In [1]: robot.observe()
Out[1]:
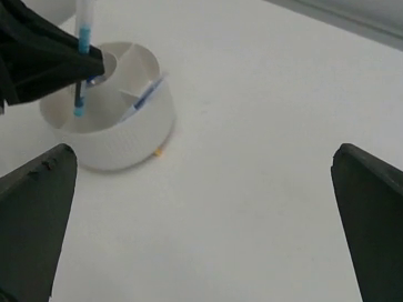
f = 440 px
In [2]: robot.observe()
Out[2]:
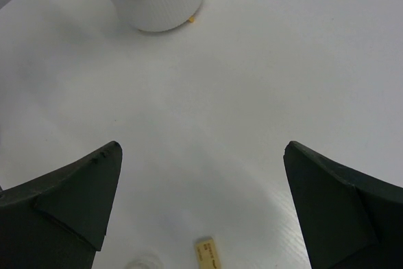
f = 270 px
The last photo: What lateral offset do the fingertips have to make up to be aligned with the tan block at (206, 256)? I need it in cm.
Right: 0.2 cm

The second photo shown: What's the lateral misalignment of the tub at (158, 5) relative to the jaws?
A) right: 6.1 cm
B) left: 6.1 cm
B)

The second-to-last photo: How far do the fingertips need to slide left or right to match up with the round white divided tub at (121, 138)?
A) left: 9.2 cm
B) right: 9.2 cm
A)

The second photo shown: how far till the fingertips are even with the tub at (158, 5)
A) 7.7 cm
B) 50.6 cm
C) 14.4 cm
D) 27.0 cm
D)

